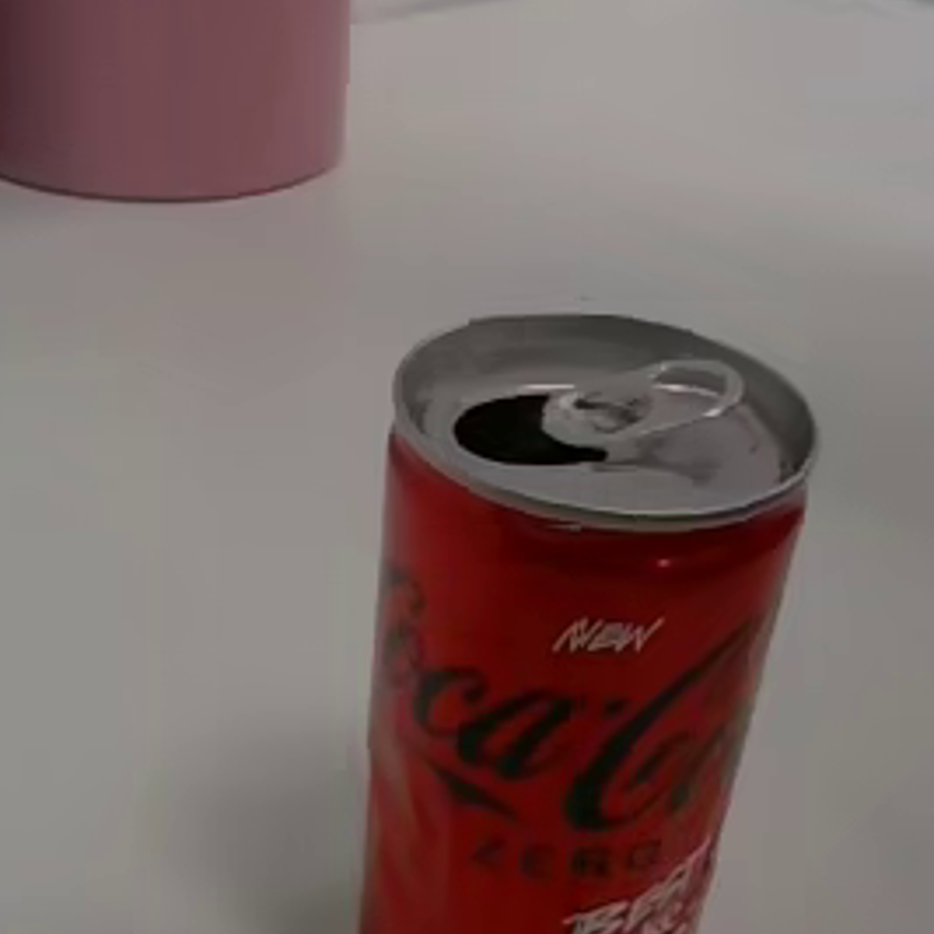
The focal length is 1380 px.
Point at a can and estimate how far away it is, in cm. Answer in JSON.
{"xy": [578, 582], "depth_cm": 15.1}
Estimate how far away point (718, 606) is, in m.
0.157
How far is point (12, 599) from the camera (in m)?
0.292
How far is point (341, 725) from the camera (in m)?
0.266
